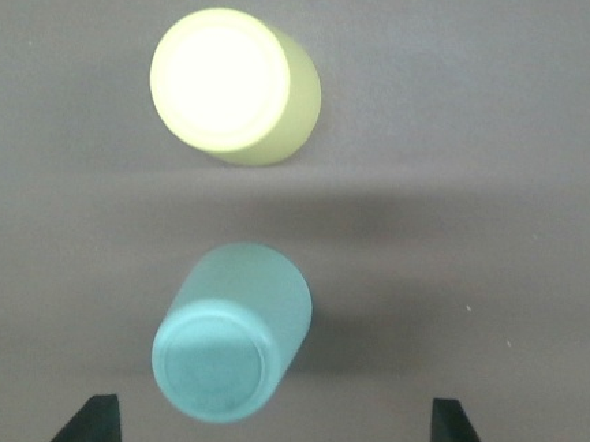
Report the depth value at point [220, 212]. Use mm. 302 mm
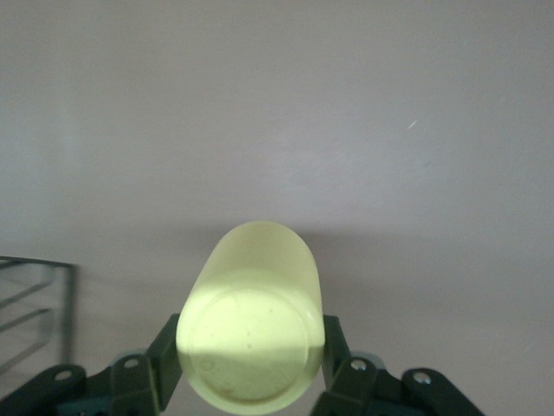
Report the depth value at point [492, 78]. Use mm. 342 mm
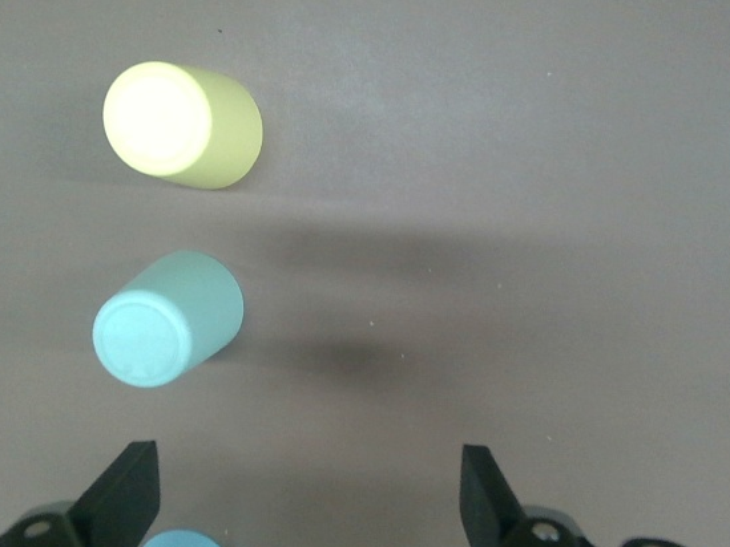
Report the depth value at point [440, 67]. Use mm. 327 mm
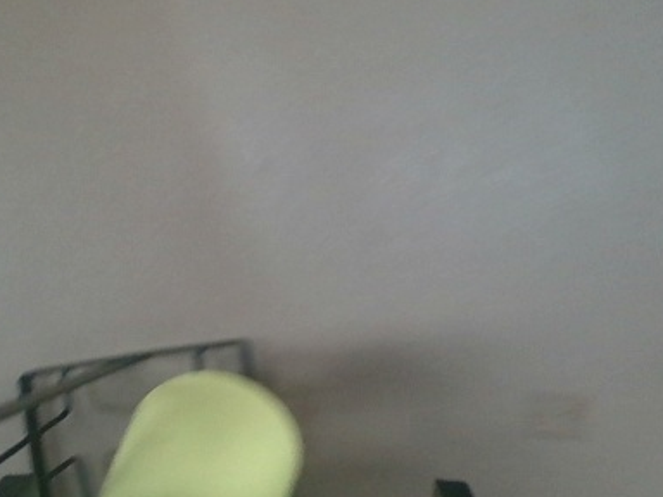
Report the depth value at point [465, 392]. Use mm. 355 mm
